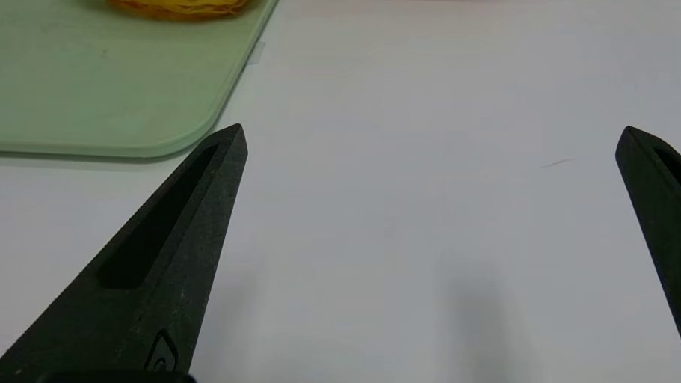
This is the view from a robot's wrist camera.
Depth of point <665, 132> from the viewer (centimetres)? 27.1
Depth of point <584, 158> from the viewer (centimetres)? 25.9
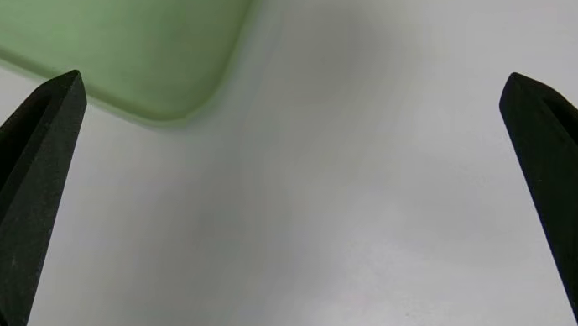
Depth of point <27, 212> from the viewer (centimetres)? 8.5
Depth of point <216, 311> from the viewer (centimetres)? 28.3
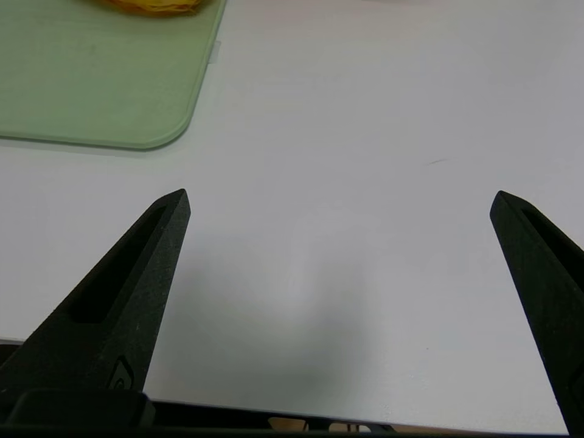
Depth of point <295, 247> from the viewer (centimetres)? 26.7
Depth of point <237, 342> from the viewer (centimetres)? 23.7
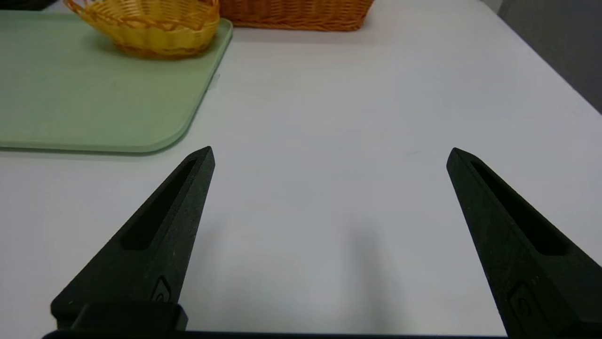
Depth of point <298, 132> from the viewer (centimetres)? 27.3
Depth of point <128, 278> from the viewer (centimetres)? 6.3
